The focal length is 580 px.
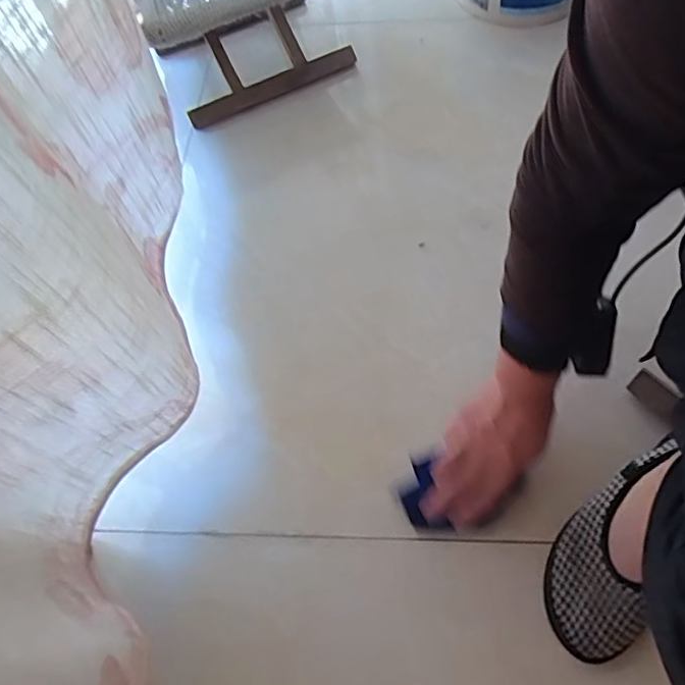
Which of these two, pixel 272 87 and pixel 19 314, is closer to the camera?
pixel 19 314

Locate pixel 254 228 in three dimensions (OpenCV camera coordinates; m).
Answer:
(-0.119, -0.158, 0.781)

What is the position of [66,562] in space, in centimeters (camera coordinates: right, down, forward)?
(-23.0, 18.0, 52.8)

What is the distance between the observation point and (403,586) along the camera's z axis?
1.915 feet

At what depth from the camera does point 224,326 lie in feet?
2.349

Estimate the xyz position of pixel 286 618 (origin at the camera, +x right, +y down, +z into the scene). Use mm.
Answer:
(-50, 254, 588)

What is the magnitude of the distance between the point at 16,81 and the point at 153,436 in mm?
329

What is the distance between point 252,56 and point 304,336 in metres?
0.580

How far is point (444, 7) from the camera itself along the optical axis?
3.237 feet

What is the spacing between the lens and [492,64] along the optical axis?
0.806m

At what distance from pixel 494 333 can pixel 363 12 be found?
675 mm

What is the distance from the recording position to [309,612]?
58.8cm

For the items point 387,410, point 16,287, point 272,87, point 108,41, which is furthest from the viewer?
point 272,87

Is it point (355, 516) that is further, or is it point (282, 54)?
point (282, 54)

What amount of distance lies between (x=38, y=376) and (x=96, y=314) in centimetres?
5.5

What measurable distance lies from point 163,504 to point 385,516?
0.231 metres

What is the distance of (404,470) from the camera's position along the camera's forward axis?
0.606 metres

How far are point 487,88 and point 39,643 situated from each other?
78.5cm

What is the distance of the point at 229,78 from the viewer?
81.8cm

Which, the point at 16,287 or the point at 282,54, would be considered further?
the point at 282,54

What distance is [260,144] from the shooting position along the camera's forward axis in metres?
0.859

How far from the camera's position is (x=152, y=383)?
1.722 ft

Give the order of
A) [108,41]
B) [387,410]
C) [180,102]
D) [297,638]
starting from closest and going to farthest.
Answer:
1. [108,41]
2. [297,638]
3. [387,410]
4. [180,102]
